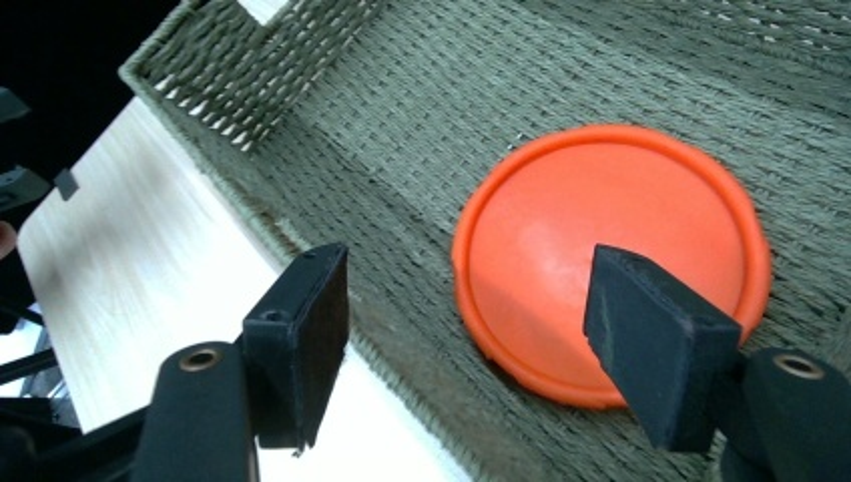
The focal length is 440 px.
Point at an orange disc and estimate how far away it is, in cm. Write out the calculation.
Pixel: (607, 185)
Edge pixels: (469, 331), (740, 186)
Size in the image = √((740 − 469)² + (331 − 186)²) = 307 px
Actual size ≈ 15.1 cm
Depth = focal length × actual size ÷ size in the image = 440 × 15.1 ÷ 307 = 21.6 cm
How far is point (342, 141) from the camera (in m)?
0.34
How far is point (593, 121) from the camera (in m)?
0.27
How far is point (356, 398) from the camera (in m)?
0.27
